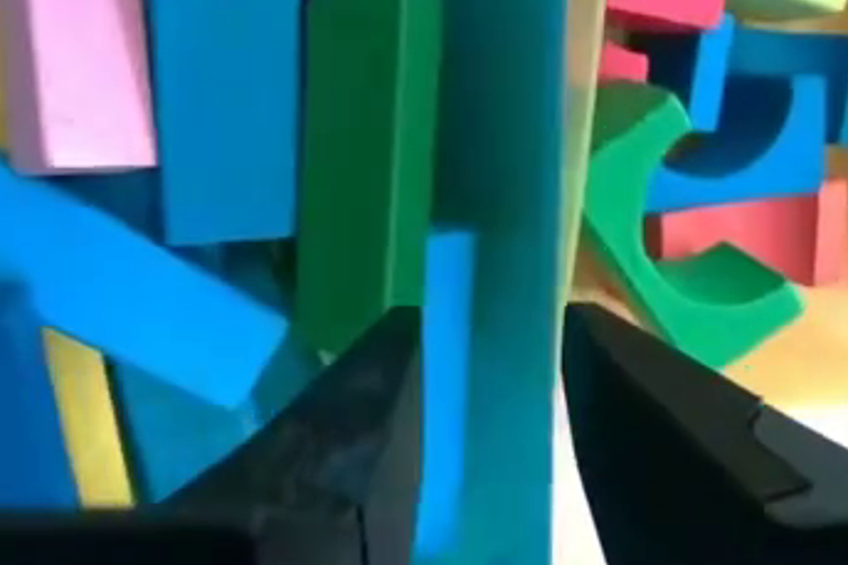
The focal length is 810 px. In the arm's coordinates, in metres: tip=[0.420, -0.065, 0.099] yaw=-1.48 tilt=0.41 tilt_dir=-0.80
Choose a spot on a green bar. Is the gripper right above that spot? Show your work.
Green bar: at (358, 144)
Where the gripper would land: (372, 281)
Gap right in the image ≈ -0.002 m
Gap up in the image ≈ 0.027 m
Image right, in the arm's axes = (cos(yaw), sin(yaw)) = (cos(-1.48), sin(-1.48)) = (0.091, -0.996)
Image up, in the arm's axes = (-sin(yaw), cos(yaw)) = (0.996, 0.091)
Move = gap right × image right + gap up × image up = -0.002 × (0.091, -0.996) + 0.027 × (0.996, 0.091) = (0.027, 0.004) m
Goal = tip + move = (0.420, -0.065) + (0.027, 0.004) = (0.447, -0.061) m
Length of the move = √(0.027² + 0.004²) = 0.027 m
Lined up (within 0.02 m)? 0.027 ≥ 0.02, so no
